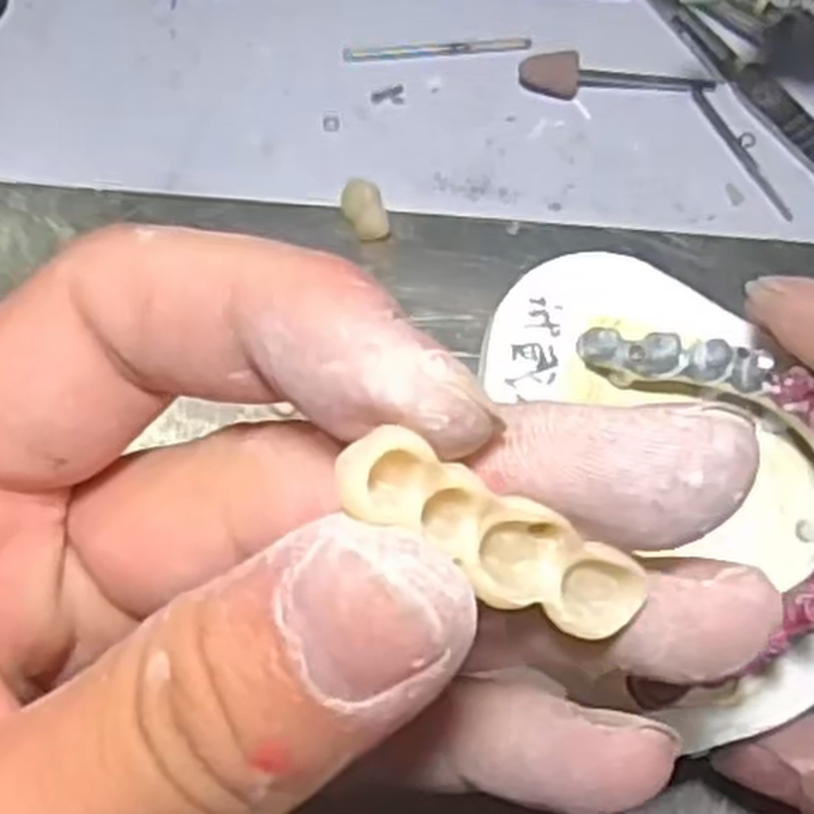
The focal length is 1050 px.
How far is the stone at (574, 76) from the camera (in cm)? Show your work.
Opposite edges: (518, 82), (716, 82)
Real span ≈ 4.5 cm
Span in the image = 716 - 518 = 198 px
Depth = focal length * real span / span in the image = 1050 * 4.5 / 198 = 23.9 cm
